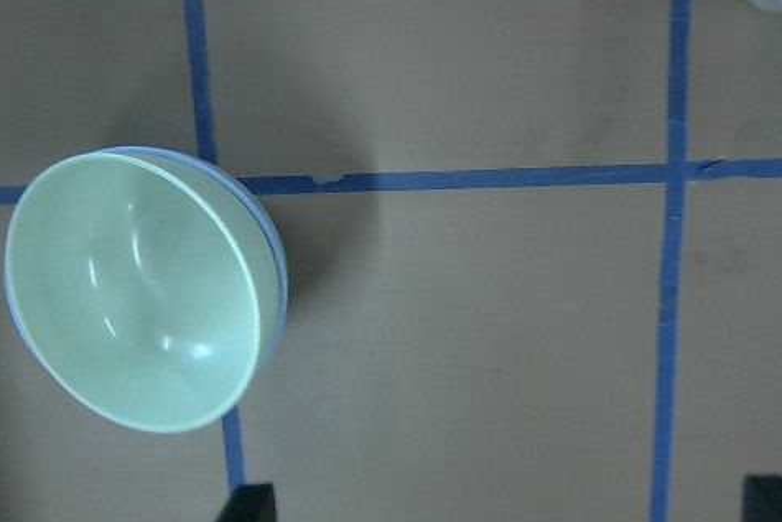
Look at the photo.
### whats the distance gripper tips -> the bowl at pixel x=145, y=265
0.309 m

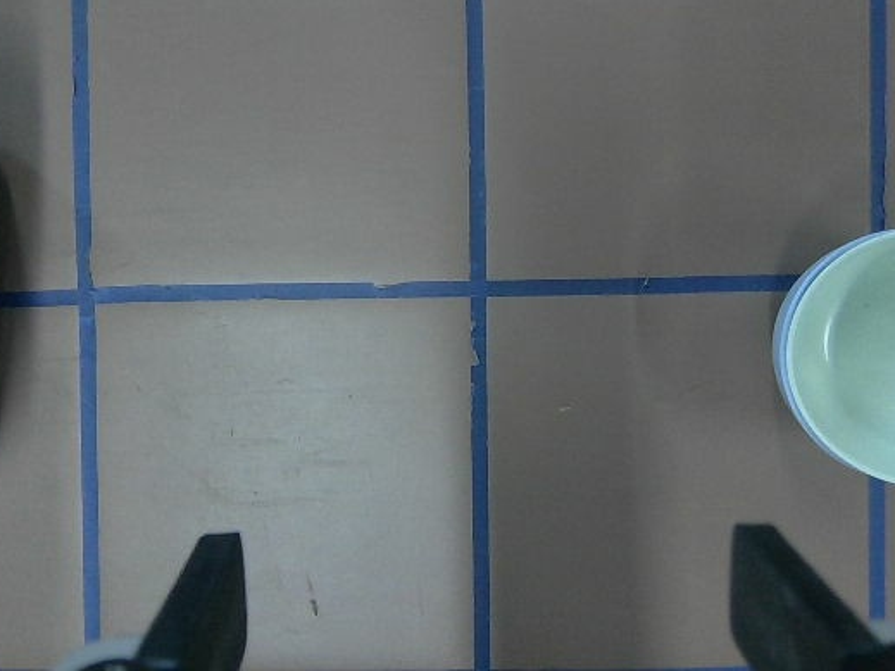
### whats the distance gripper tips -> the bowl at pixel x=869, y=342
0.409 m

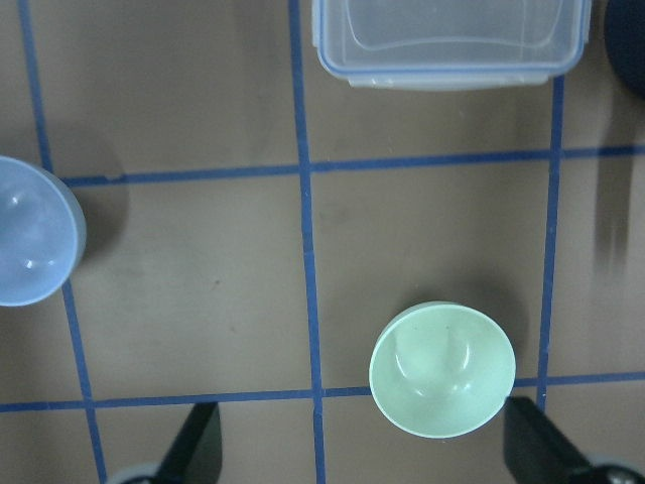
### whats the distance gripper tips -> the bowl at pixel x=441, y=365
0.342 m

